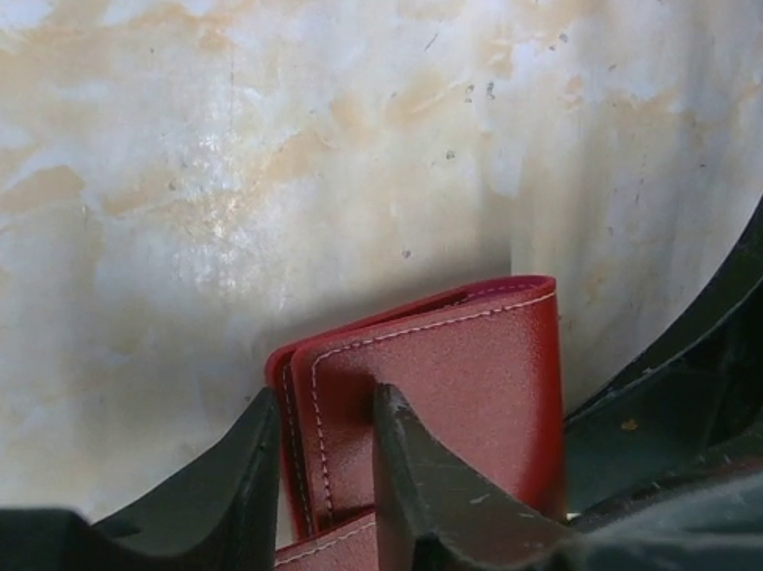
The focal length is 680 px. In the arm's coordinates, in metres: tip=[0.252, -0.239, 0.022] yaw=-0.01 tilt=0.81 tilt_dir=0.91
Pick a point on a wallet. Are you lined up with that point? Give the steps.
Wallet: pixel (458, 346)
Where the gripper would land, going straight down: (330, 401)
Offset right in the image: about 0.030 m
Offset up in the image: about 0.009 m
Image right, in the arm's axes = (cos(yaw), sin(yaw)) = (cos(-0.01), sin(-0.01)) = (1.000, -0.010)
Image up, in the arm's axes = (-sin(yaw), cos(yaw)) = (0.010, 1.000)
Move = offset right * image right + offset up * image up = 0.030 * (1.000, -0.010) + 0.009 * (0.010, 1.000) = (0.030, 0.009) m
New position = tip + move = (0.252, -0.239) + (0.030, 0.009) = (0.282, -0.230) m
Distance to move = sqrt(0.030^2 + 0.009^2) = 0.031 m
Lined up (within 0.02 m)? 0.031 >= 0.02, so no
